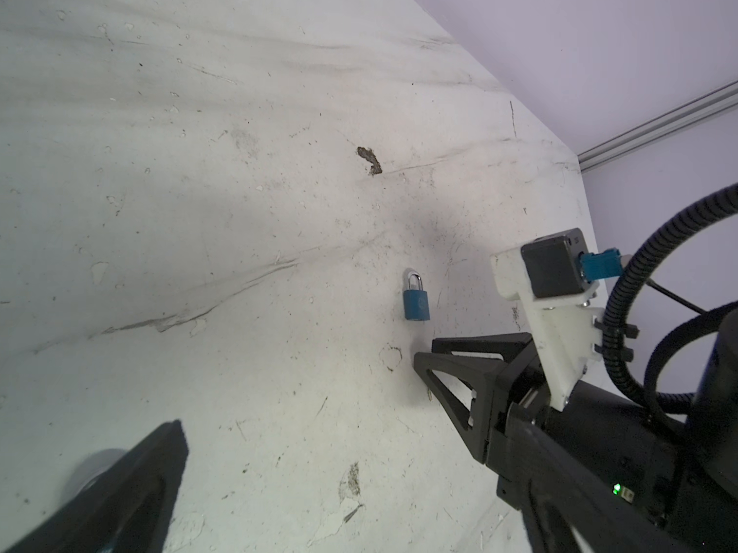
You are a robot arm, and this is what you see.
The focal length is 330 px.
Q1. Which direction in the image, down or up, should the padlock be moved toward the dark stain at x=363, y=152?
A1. up

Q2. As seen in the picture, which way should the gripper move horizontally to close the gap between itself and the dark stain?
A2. right

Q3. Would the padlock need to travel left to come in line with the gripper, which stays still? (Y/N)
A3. Y

